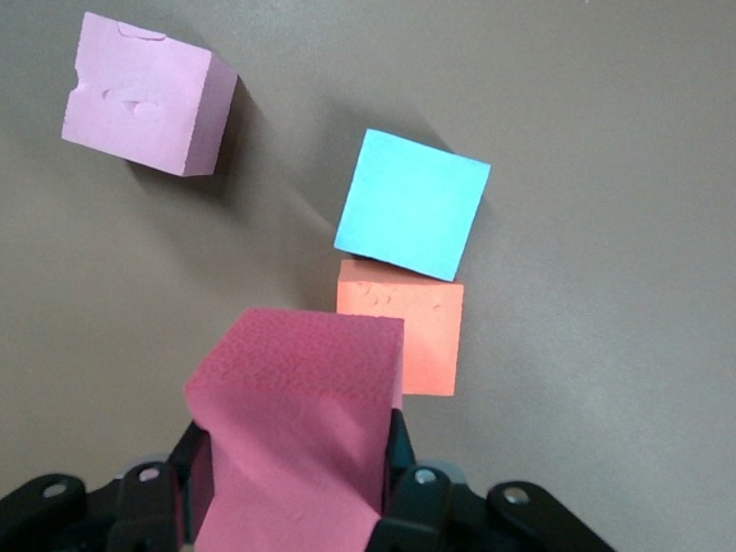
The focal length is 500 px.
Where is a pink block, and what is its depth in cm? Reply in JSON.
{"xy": [146, 93], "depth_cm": 23.2}
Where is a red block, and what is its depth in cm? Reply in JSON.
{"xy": [303, 424], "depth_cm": 12.8}
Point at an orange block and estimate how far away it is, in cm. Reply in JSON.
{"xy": [432, 340], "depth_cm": 24.9}
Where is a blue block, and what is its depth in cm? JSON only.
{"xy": [413, 203], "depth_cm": 23.6}
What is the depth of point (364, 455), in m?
0.13
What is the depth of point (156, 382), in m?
0.32
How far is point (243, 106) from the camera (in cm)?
28.8
